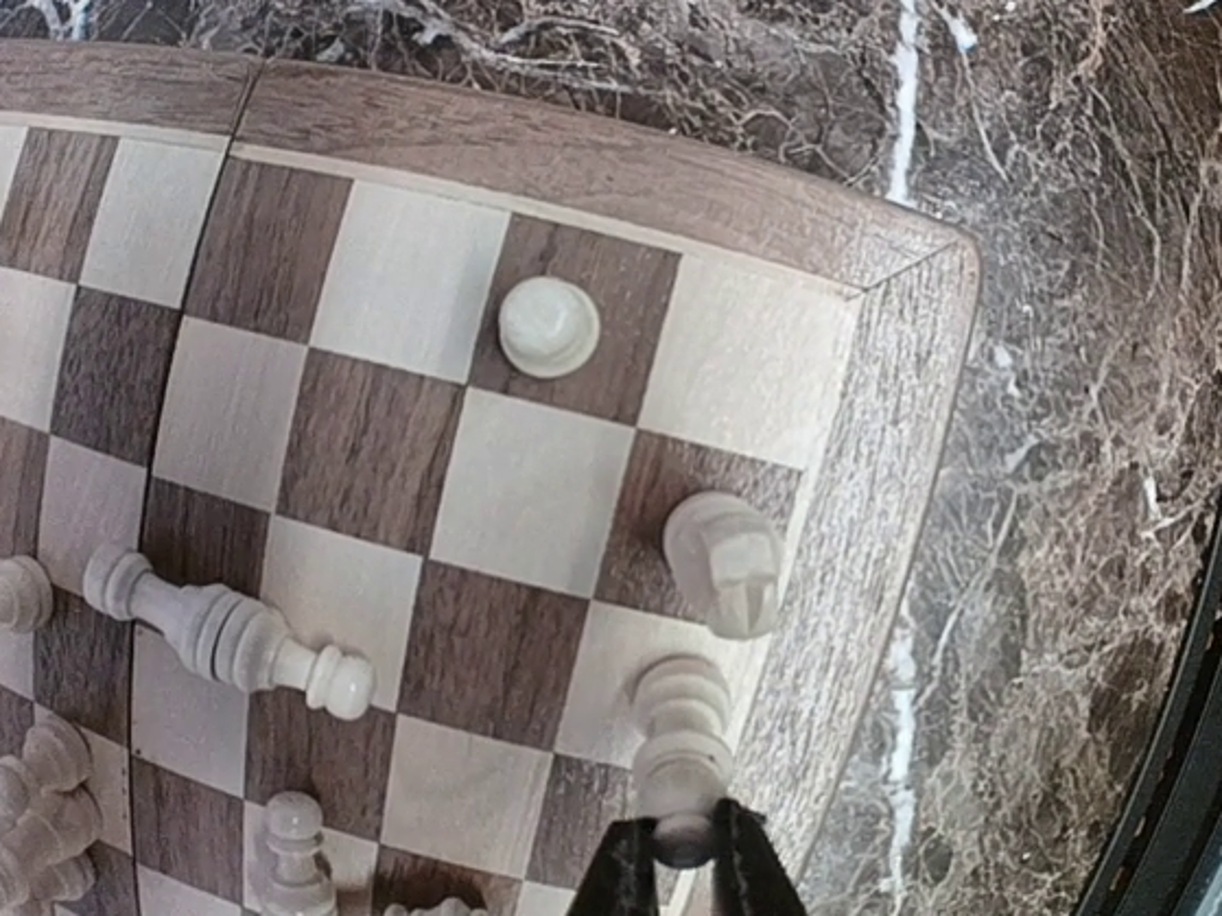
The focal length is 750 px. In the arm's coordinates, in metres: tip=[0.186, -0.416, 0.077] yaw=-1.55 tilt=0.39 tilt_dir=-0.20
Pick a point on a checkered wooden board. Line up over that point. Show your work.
Checkered wooden board: pixel (252, 381)
Where the gripper would land: (665, 738)
Error right in the picture ≈ -0.073 m
Error up in the picture ≈ 0.067 m
Picture right, in the arm's axes = (cos(yaw), sin(yaw)) = (cos(-1.55), sin(-1.55)) = (0.021, -1.000)
Picture up, in the arm's axes = (-sin(yaw), cos(yaw)) = (1.000, 0.021)
Move = error right × picture right + error up × picture up = -0.073 × (0.021, -1.000) + 0.067 × (1.000, 0.021) = (0.065, 0.074) m
Target = tip + move = (0.186, -0.416) + (0.065, 0.074) = (0.251, -0.342) m
Length of the move = √(0.065² + 0.074²) = 0.098 m
Lined up before moving (within 0.02 m)? 0.098 ≥ 0.02, so no
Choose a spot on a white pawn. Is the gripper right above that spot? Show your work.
White pawn: pixel (228, 637)
Where the gripper would land: (665, 738)
Error right in the picture ≈ -0.075 m
Error up in the picture ≈ 0.023 m
Picture right, in the arm's axes = (cos(yaw), sin(yaw)) = (cos(-1.55), sin(-1.55)) = (0.021, -1.000)
Picture up, in the arm's axes = (-sin(yaw), cos(yaw)) = (1.000, 0.021)
Move = error right × picture right + error up × picture up = -0.075 × (0.021, -1.000) + 0.023 × (1.000, 0.021) = (0.021, 0.075) m
Target = tip + move = (0.186, -0.416) + (0.021, 0.075) = (0.207, -0.341) m
Length of the move = √(0.021² + 0.075²) = 0.078 m
Lined up (within 0.02 m)? 0.078 ≥ 0.02, so no
